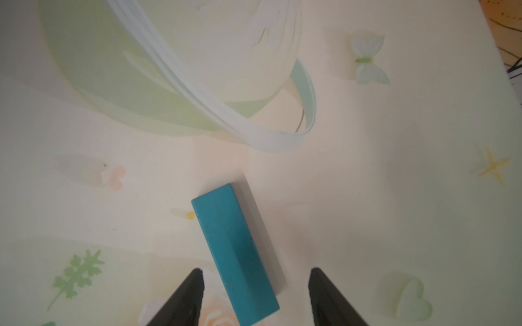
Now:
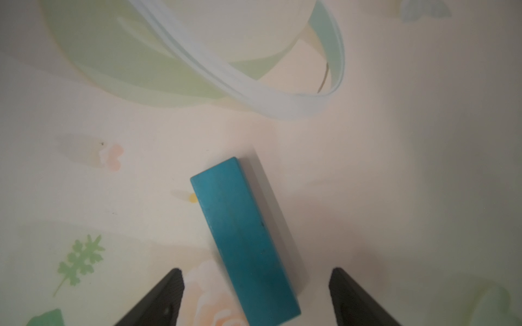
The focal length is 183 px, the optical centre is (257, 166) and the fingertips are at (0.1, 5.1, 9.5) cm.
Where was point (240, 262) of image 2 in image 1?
[232, 270]
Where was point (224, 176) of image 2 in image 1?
[220, 199]
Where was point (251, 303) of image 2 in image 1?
[240, 303]
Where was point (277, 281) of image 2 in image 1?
[262, 283]
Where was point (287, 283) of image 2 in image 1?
[270, 285]
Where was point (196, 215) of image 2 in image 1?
[193, 231]
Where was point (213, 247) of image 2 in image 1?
[209, 258]
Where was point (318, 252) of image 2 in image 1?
[295, 259]
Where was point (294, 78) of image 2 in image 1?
[277, 119]
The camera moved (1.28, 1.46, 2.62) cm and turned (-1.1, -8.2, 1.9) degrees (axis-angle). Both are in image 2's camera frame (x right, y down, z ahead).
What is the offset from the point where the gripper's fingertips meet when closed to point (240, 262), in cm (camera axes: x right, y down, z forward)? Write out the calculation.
In image 1: (232, 270)
Lens distortion: small
With the camera's turn undone = (232, 270) rotated by (1.1, 8.2, -1.9) degrees = (262, 265)
Parallax in x = 262 - 240 = 22 px
Pixels from centre = 262 - 257 = 5 px
Depth = (focal length * move right - pixels from centre * move ahead) / parallax = (183 * 1.28 - 5 * 2.62) / 22 = (234.24 - 13.1) / 22 = 221.14 / 22 = 10.1 cm
Right of the camera ≈ -0.9 cm
Down from the camera ≈ 4.9 cm
Offset = (right, down, depth) - fingertips = (-0.9, 4.9, 10.1) - (0.1, 5.1, 9.5) = (-1.0, -0.2, 0.6) cm
Between the fingers? maybe
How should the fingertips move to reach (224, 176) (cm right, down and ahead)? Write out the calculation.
In image 1: (220, 199)
Lens distortion: small
With the camera's turn undone = (220, 199) rotated by (1.1, 8.2, -1.9) degrees = (248, 196)
Parallax in x = 248 - 224 = 24 px
Pixels from centre = 248 - 257 = -9 px
Depth = (focal length * move right - pixels from centre * move ahead) / parallax = (183 * 1.28 - (-9) * 2.62) / 24 = (234.24 - (-23.58)) / 24 = 257.82 / 24 = 10.7 cm
Right of the camera = (x - centre x) * depth / focal length = (224 - 257) * 10.7 / 183 = -1.9 cm
Down from the camera = (y - centre y) * depth / focal length = (176 - 166) * 10.7 / 183 = 0.6 cm
Offset = (right, down, depth) - fingertips = (-1.9, 0.6, 10.7) - (0.1, 5.1, 9.5) = (-2.0, -4.5, 1.2) cm
Between the fingers? no
